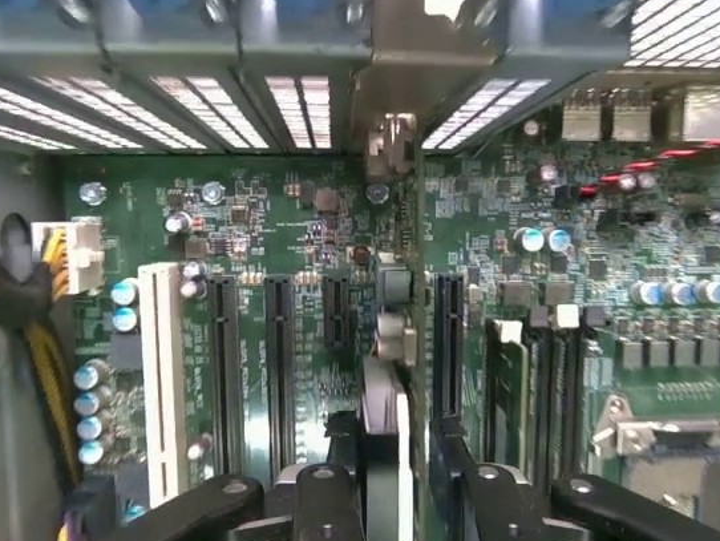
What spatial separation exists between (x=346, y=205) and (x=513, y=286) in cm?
6.8

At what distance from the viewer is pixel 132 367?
0.19 metres

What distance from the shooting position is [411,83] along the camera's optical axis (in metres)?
0.10

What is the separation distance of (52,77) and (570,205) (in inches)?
6.56

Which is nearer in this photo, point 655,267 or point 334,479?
point 334,479

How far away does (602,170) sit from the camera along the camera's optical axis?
19.3 centimetres

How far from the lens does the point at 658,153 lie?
0.19m

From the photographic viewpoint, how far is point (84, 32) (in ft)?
0.26

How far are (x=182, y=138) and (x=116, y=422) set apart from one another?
0.11 metres

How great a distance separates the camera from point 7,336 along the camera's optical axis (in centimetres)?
15.4

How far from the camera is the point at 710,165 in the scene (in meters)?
0.18

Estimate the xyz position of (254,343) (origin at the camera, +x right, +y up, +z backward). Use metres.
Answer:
(-0.038, -0.027, -0.191)

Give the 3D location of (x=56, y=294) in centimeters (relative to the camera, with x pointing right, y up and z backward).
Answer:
(-8.9, -0.7, -15.3)

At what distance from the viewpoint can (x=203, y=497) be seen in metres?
0.10

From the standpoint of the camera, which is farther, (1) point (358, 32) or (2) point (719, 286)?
(2) point (719, 286)

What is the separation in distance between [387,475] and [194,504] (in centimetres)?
4.3

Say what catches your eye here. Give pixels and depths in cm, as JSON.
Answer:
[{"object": "gpu", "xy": [391, 407], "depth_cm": 12.9}]

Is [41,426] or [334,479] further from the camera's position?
[41,426]
